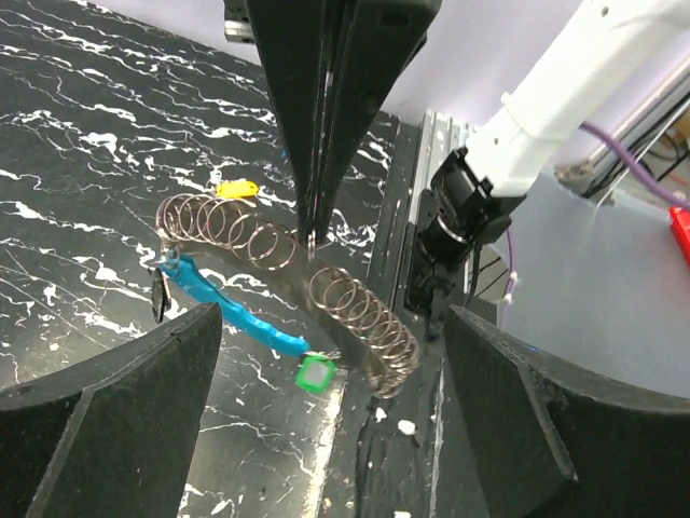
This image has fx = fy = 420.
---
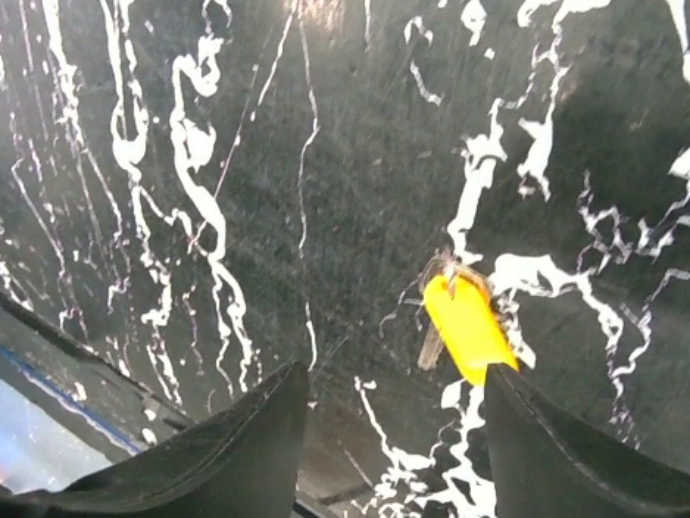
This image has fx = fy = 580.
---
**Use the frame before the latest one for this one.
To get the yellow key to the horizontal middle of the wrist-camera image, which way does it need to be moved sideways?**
Right.

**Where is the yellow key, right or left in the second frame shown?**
Right.

